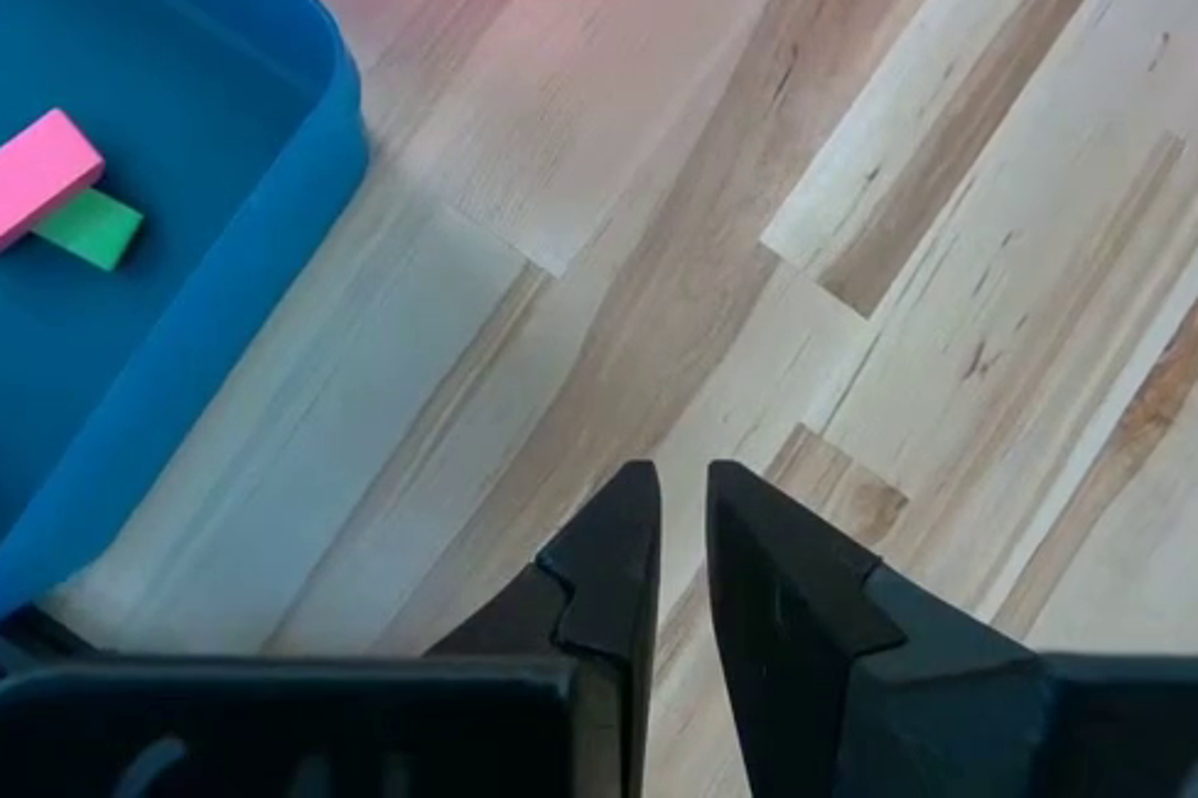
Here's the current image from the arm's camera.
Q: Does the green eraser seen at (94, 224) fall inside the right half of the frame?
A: No.
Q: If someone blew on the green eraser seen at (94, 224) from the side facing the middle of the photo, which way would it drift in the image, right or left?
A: Left.
